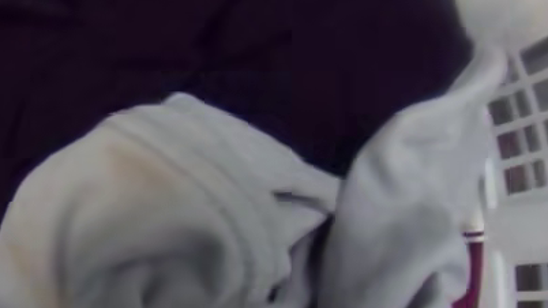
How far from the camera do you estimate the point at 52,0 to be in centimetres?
13.2

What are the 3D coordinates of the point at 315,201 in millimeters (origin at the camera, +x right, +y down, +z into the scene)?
(12, 13, 138)

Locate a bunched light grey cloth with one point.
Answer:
(161, 214)

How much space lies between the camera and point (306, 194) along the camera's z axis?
13.7 cm

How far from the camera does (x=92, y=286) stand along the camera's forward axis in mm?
90

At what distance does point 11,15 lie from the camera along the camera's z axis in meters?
0.129

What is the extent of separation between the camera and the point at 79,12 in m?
0.134

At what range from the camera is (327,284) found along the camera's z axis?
0.138 m

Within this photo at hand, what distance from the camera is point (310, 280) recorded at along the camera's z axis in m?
0.136

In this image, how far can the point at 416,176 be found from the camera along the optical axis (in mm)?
150
